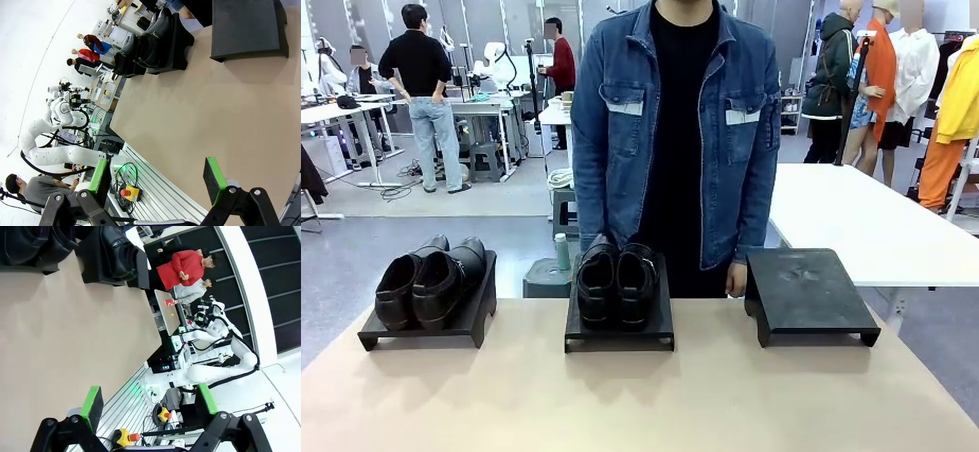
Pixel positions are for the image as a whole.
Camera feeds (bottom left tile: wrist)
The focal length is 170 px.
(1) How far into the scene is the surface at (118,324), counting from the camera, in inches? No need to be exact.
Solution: 27 in.
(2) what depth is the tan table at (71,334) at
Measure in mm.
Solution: 431 mm.
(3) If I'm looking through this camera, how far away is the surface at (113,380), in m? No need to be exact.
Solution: 0.56 m.
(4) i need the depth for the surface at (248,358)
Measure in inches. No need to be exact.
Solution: 35 in.
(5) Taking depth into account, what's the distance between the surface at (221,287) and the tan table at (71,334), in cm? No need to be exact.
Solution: 492 cm.
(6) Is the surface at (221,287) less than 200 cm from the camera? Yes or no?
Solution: No.
